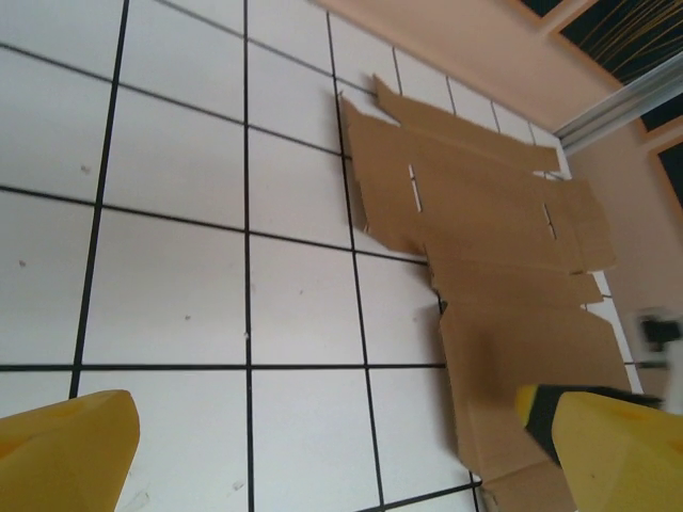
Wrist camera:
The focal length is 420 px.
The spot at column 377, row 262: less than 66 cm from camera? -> yep
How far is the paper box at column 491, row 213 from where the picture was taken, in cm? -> 52.9 cm
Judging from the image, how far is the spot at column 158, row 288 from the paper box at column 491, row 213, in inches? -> 16.1 in
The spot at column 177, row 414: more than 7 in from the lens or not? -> yep
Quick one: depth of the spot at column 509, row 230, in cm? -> 53.7 cm
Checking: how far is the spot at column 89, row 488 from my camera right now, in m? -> 0.078 m
